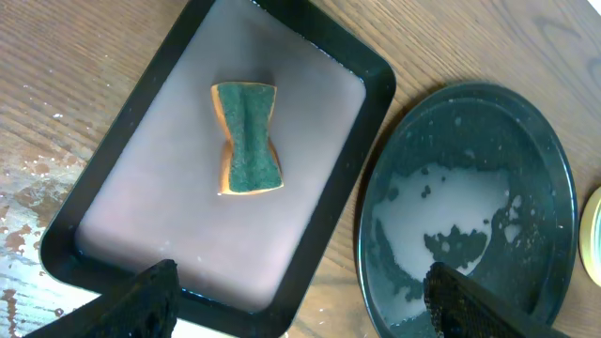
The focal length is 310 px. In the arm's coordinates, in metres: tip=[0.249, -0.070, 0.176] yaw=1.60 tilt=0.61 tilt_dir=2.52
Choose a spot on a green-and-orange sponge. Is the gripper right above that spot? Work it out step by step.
Green-and-orange sponge: pixel (246, 138)
Going straight down, the gripper lands at: (217, 211)
Gap right in the image ≈ 0.018 m
Gap up in the image ≈ 0.061 m
Image right, in the arm's axes = (cos(yaw), sin(yaw)) = (cos(1.60), sin(1.60)) = (-0.029, 1.000)
Image up, in the arm's axes = (-sin(yaw), cos(yaw)) = (-1.000, -0.029)
Move = gap right * image right + gap up * image up = 0.018 * (-0.029, 1.000) + 0.061 * (-1.000, -0.029) = (-0.062, 0.016) m
Target = tip + move = (0.249, -0.070) + (-0.062, 0.016) = (0.187, -0.054) m
Distance to move = sqrt((-0.062)^2 + 0.016^2) = 0.064 m
Lined up (within 0.02 m)? 0.064 >= 0.02, so no
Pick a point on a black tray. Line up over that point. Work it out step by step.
Black tray: pixel (326, 208)
Going straight down, the gripper lands at: (217, 211)
Gap right in the image ≈ 0.097 m
Gap up in the image ≈ 0.001 m
Image right, in the arm's axes = (cos(yaw), sin(yaw)) = (cos(1.60), sin(1.60)) = (-0.029, 1.000)
Image up, in the arm's axes = (-sin(yaw), cos(yaw)) = (-1.000, -0.029)
Move = gap right * image right + gap up * image up = 0.097 * (-0.029, 1.000) + 0.001 * (-1.000, -0.029) = (-0.004, 0.097) m
Target = tip + move = (0.249, -0.070) + (-0.004, 0.097) = (0.245, 0.027) m
Distance to move = sqrt((-0.004)^2 + 0.097^2) = 0.097 m
Already lined up (within 0.02 m)? 0.097 >= 0.02, so no
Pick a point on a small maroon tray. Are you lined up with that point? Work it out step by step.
Small maroon tray: pixel (161, 188)
Going straight down, the gripper lands at: (217, 211)
Gap right in the image ≈ -0.044 m
Gap up in the image ≈ 0.019 m
Image right, in the arm's axes = (cos(yaw), sin(yaw)) = (cos(1.60), sin(1.60)) = (-0.029, 1.000)
Image up, in the arm's axes = (-sin(yaw), cos(yaw)) = (-1.000, -0.029)
Move = gap right * image right + gap up * image up = -0.044 * (-0.029, 1.000) + 0.019 * (-1.000, -0.029) = (-0.018, -0.045) m
Target = tip + move = (0.249, -0.070) + (-0.018, -0.045) = (0.231, -0.115) m
Distance to move = sqrt((-0.018)^2 + (-0.045)^2) = 0.048 m
Lined up (within 0.02 m)? 0.048 >= 0.02, so no
